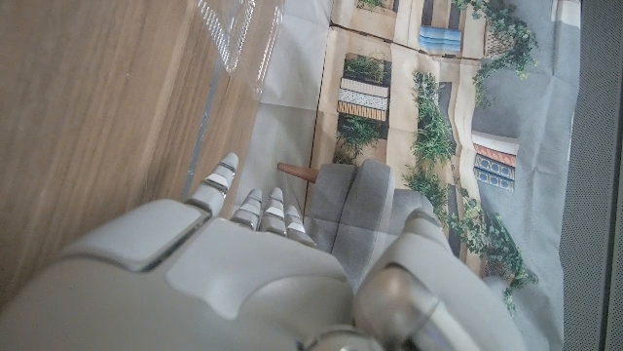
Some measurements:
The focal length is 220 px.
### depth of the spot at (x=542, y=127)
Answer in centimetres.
62.4 cm

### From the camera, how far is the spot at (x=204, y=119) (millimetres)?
260 mm

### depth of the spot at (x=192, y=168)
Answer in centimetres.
25.6 cm

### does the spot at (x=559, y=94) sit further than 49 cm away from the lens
Yes

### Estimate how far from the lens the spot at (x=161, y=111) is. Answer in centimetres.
17.9 cm

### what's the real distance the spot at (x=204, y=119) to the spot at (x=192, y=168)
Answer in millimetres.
56 mm

